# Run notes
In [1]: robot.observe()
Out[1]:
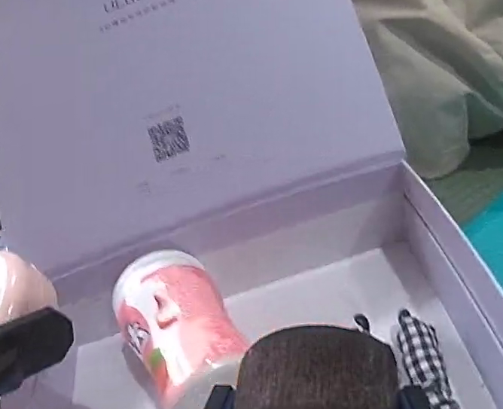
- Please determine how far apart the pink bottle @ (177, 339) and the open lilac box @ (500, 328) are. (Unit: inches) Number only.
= 5.1
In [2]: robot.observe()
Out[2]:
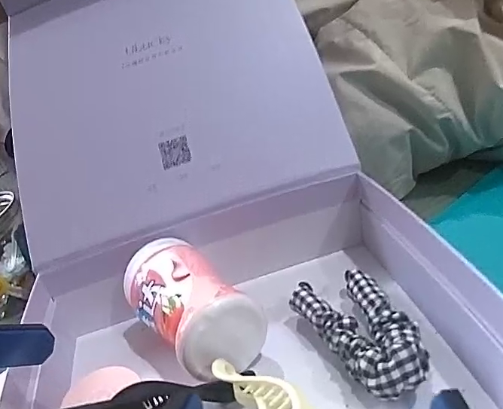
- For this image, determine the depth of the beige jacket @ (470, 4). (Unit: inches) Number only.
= 13.1
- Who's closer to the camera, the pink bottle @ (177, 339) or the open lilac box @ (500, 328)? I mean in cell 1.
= open lilac box
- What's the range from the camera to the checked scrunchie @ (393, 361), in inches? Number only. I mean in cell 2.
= 7.1
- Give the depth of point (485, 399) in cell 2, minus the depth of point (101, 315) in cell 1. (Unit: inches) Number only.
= -3.1
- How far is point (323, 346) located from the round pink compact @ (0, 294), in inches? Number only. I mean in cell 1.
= 4.1
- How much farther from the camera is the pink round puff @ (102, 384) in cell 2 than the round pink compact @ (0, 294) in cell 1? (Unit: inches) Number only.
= 3.4
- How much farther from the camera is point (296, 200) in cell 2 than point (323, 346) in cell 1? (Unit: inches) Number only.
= 7.6
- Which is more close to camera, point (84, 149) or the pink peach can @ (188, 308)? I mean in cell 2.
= pink peach can @ (188, 308)
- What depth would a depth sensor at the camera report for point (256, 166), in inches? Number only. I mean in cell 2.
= 11.6
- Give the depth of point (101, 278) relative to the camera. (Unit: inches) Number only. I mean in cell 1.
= 9.6
